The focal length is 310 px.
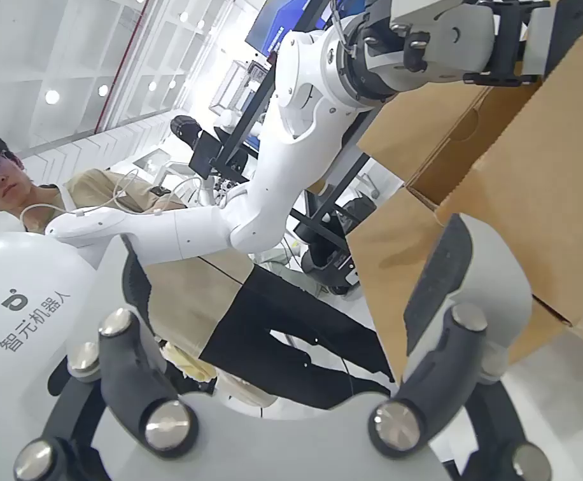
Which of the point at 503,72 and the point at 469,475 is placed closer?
the point at 469,475

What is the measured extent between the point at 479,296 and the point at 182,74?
6401 mm

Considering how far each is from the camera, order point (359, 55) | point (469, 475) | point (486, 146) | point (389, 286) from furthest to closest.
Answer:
point (486, 146) → point (389, 286) → point (359, 55) → point (469, 475)

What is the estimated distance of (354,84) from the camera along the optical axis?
0.239m

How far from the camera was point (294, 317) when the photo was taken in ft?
3.435

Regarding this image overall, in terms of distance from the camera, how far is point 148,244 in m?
0.543

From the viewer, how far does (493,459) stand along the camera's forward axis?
0.226 feet

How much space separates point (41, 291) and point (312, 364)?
0.906 meters

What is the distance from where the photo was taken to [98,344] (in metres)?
0.082

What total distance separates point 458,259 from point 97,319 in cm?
10.1

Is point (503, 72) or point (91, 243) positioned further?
point (91, 243)

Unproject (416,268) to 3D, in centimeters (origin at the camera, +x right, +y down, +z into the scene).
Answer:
(12.4, 3.2, 30.9)

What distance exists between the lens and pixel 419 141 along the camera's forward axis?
0.447 m

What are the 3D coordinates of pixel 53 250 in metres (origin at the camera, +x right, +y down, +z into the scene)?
(-0.294, 0.015, 0.382)

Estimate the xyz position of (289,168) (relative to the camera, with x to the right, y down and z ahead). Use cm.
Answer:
(-0.5, -8.2, 37.4)

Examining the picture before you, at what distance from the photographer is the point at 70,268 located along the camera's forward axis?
1.206 ft

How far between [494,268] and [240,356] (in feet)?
3.224

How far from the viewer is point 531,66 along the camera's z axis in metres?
0.162

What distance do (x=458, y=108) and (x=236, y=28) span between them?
5.696 m

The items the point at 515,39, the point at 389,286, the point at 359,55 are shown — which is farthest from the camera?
the point at 389,286

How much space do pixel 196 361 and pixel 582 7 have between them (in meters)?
1.571

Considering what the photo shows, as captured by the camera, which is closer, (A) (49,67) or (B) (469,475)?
(B) (469,475)

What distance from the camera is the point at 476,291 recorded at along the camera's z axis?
78mm
